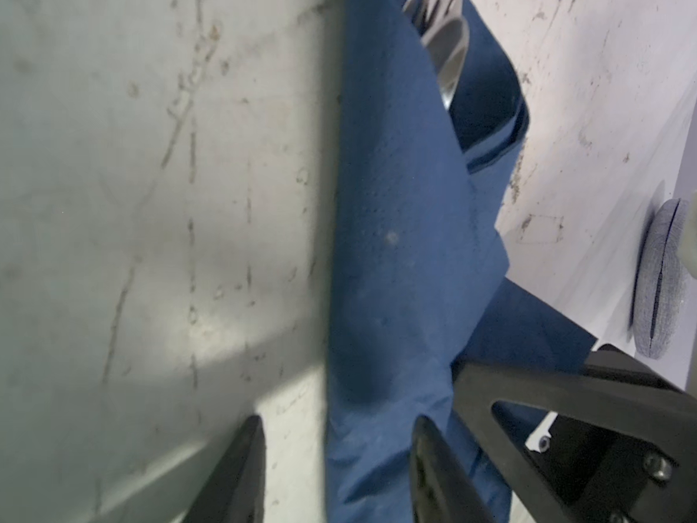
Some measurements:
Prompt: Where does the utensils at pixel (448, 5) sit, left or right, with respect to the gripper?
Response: That's right.

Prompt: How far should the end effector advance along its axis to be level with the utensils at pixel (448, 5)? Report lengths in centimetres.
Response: Around 4.7 cm to go.

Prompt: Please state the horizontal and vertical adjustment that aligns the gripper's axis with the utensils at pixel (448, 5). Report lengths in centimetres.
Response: Go 2.7 cm right and 8.7 cm up.

